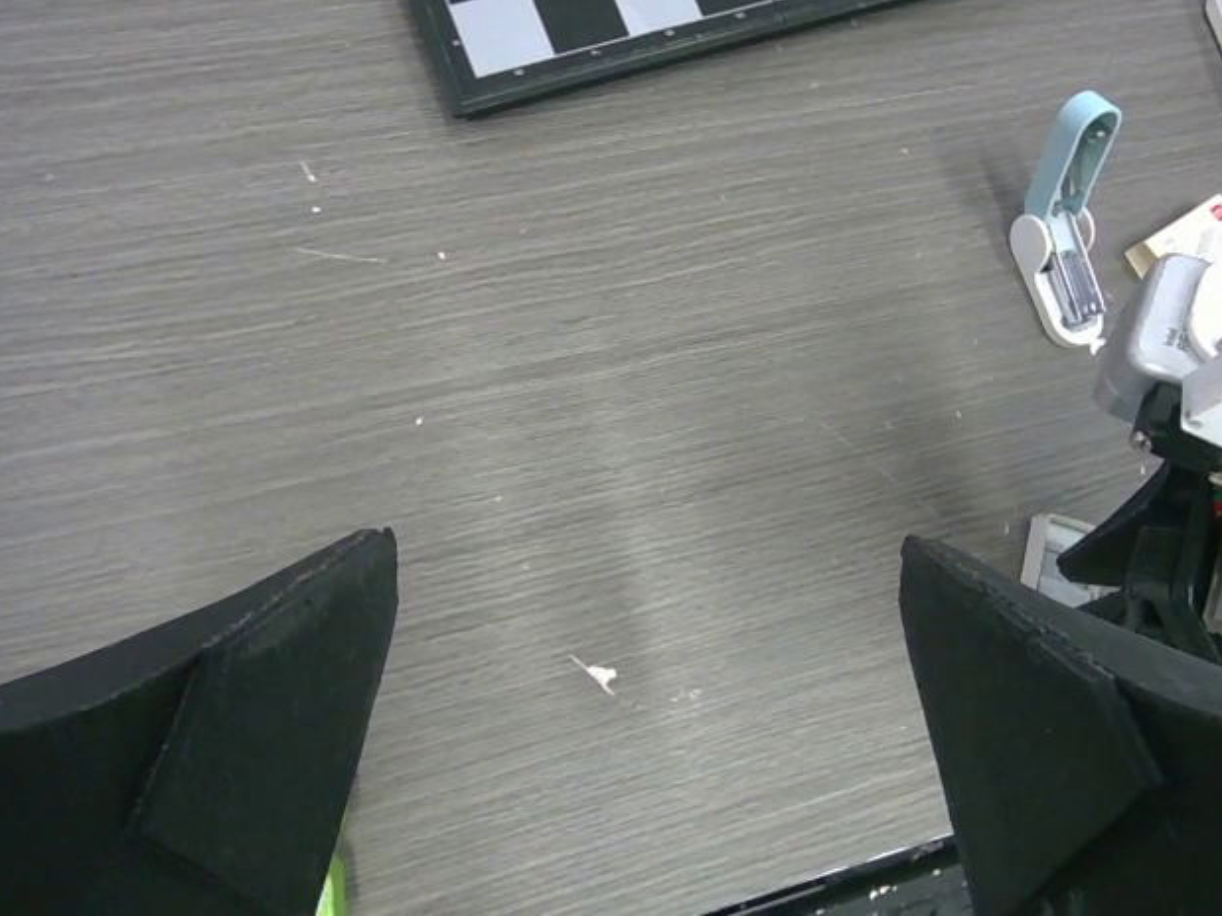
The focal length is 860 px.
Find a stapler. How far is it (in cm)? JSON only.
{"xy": [1053, 229], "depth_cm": 38.7}
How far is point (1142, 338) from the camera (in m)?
0.21
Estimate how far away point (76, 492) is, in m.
0.33
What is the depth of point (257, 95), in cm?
36.4
